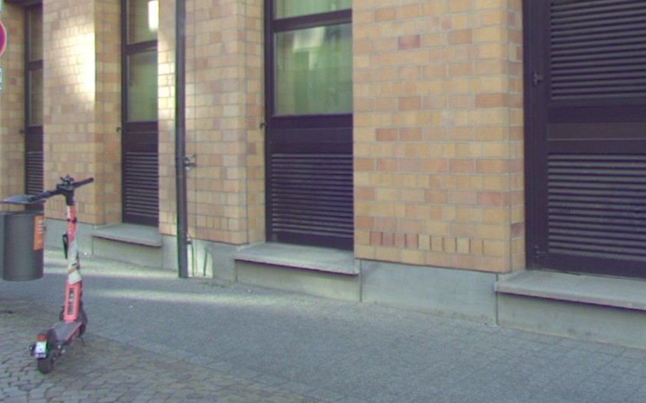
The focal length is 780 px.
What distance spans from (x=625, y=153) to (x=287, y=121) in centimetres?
349

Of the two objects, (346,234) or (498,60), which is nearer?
(498,60)

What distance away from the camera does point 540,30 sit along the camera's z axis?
5954 mm

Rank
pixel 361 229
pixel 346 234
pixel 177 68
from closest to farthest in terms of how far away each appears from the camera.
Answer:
pixel 361 229, pixel 346 234, pixel 177 68

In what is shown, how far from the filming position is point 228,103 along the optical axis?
312 inches

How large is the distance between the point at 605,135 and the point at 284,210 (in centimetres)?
347

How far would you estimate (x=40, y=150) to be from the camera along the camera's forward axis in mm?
12334

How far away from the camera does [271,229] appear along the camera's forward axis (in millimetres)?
8152

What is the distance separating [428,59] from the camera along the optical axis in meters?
6.27

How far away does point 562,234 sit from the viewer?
5.88m

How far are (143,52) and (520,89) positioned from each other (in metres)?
5.67

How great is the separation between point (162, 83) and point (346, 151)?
3507 mm

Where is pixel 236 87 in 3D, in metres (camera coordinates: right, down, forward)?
(-0.85, -1.11, 7.83)

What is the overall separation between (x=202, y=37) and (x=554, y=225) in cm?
422

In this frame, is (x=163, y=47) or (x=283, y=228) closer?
(x=283, y=228)

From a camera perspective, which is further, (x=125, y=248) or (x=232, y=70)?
(x=125, y=248)

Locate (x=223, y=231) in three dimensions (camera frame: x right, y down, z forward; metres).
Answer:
(-0.98, 0.28, 8.04)

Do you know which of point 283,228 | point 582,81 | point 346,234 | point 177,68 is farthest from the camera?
point 177,68

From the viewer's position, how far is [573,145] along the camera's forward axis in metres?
5.86

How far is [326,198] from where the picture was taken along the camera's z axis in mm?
7598

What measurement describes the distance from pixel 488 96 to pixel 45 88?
23.5ft

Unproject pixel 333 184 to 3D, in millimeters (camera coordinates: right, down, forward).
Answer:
(114, -156, 7553)

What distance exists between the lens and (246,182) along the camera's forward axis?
793 cm
